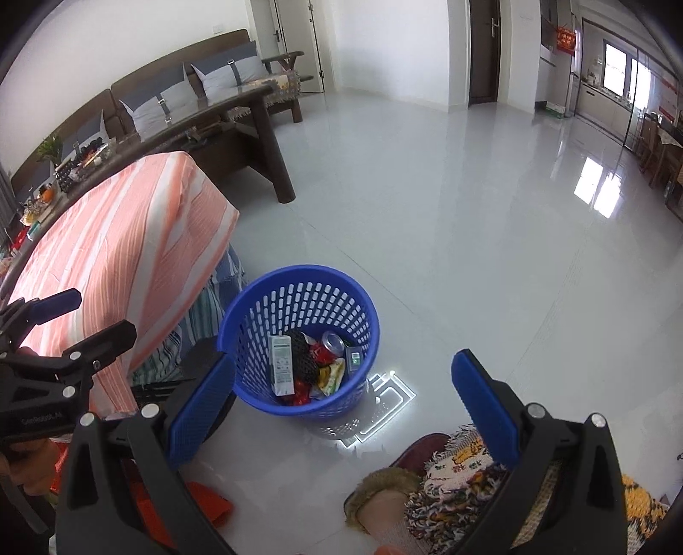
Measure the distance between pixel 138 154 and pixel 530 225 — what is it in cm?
139.7

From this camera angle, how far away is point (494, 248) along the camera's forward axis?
0.77m

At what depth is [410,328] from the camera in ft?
2.09

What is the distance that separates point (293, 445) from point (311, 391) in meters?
0.14

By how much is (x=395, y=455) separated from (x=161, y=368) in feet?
1.59

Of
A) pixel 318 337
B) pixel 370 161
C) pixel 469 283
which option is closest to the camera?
pixel 318 337

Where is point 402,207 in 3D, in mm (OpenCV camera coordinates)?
(229, -285, 935)

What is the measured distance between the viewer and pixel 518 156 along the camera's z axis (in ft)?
3.94

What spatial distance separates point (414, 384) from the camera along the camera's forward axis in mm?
550

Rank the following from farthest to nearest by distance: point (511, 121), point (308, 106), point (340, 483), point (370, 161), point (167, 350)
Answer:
point (308, 106) > point (511, 121) > point (370, 161) > point (340, 483) > point (167, 350)

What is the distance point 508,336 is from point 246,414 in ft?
2.26

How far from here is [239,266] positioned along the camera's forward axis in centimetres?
68.3

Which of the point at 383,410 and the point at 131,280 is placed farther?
the point at 383,410

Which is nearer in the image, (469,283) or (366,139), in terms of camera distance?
(469,283)

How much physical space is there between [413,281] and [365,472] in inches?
20.10

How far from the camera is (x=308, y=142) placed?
1444 millimetres

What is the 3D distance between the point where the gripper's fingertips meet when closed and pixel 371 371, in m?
0.49

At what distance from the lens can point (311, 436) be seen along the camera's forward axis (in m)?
0.50

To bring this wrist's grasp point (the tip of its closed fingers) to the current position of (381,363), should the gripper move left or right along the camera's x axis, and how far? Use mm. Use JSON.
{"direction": "right", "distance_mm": 93}

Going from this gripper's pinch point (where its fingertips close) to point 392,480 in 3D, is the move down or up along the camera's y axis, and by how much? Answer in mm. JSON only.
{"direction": "down", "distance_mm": 304}

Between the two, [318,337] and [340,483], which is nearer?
[340,483]

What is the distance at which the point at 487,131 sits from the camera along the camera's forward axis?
1.45 meters

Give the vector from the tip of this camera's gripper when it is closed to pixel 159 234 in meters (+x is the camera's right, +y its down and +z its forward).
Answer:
(-0.232, -0.099, 0.143)

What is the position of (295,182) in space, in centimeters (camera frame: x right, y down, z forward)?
(-20.8, -46.5, 112.9)

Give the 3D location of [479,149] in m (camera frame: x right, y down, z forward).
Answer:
(0.820, -0.798, 1.247)

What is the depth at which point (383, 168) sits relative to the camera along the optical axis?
3.721 ft

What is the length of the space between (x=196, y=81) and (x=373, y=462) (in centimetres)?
257.3
